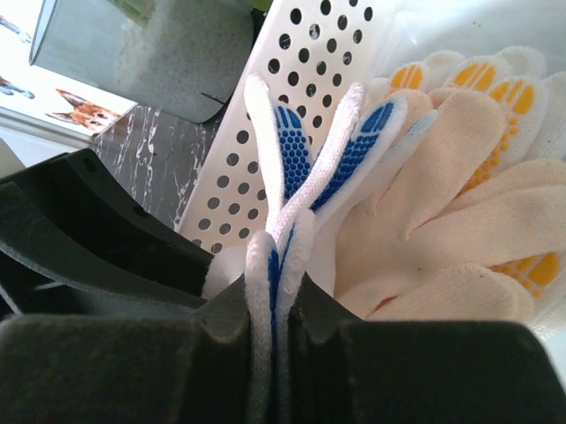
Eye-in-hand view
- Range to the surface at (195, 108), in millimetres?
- I'd say 368 millimetres.
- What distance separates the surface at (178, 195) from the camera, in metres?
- That's 0.409 metres.
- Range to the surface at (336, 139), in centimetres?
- Maybe 11.3 centimetres.
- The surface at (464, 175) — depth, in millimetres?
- Approximately 152 millimetres.
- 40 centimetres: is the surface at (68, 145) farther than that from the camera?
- Yep
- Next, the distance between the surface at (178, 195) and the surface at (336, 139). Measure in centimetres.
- Straight line: 32.8 centimetres.
